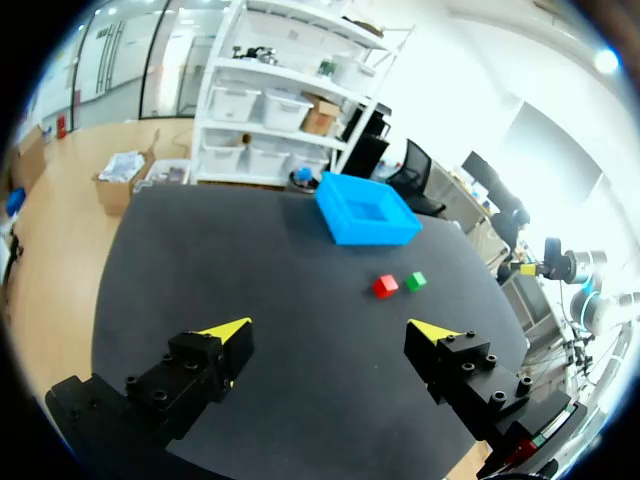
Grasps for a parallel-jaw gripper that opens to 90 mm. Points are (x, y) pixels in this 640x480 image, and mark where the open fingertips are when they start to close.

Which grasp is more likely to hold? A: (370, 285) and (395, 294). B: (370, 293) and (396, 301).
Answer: A

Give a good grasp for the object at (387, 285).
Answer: [[365, 278], [400, 297]]

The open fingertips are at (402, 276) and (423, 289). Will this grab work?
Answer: Yes

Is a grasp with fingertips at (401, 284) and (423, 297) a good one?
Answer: No

